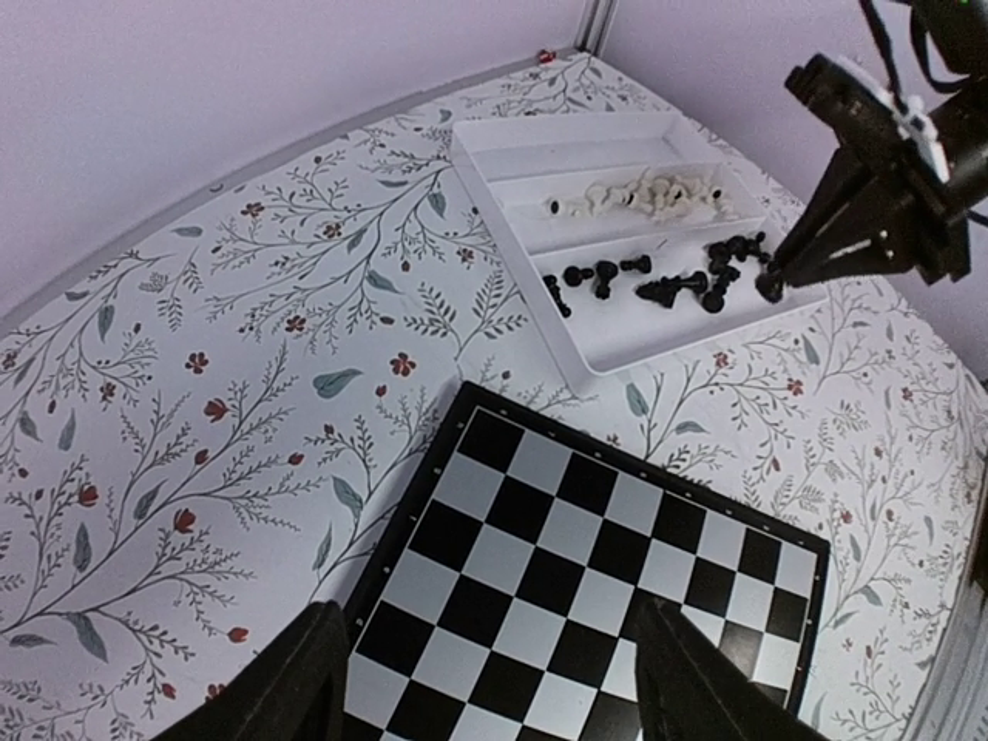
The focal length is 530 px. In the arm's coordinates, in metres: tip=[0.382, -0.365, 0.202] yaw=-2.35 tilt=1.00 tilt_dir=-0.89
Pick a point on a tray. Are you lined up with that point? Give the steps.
Tray: at (510, 172)
Where the gripper would land if it went straight down: (434, 642)
Error right in the image ≈ 0.049 m
Error up in the image ≈ 0.379 m
Image right, in the arm's axes = (cos(yaw), sin(yaw)) = (cos(-2.35), sin(-2.35)) = (-0.703, -0.711)
Image up, in the arm's axes = (-sin(yaw), cos(yaw)) = (0.711, -0.703)
Move = error right × image right + error up × image up = 0.049 × (-0.703, -0.711) + 0.379 × (0.711, -0.703) = (0.235, -0.301) m
Target = tip + move = (0.382, -0.365) + (0.235, -0.301) = (0.617, -0.666) m
Length of the move = √(0.235² + (-0.301)²) = 0.382 m
Lined up (within 0.02 m)? 0.382 ≥ 0.02, so no
